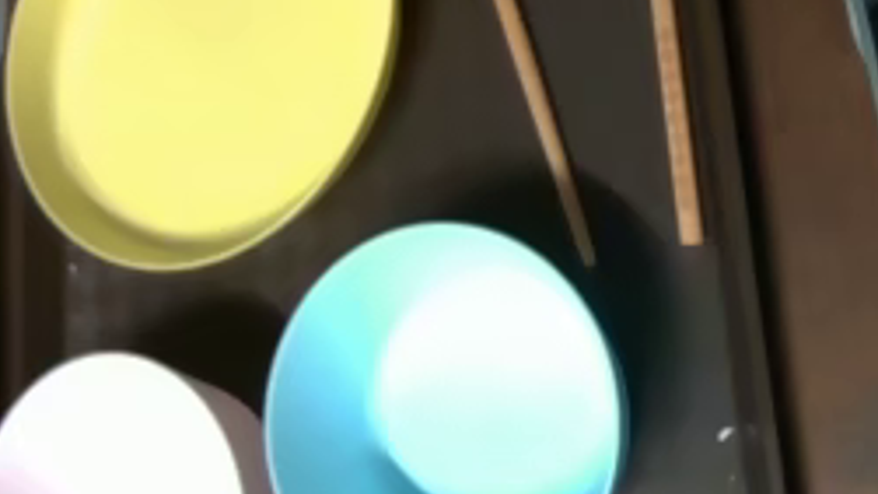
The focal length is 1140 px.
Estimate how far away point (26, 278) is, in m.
0.471
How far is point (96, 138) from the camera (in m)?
0.465
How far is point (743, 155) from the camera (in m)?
0.363
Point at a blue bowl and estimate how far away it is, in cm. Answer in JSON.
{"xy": [442, 408], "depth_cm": 38.3}
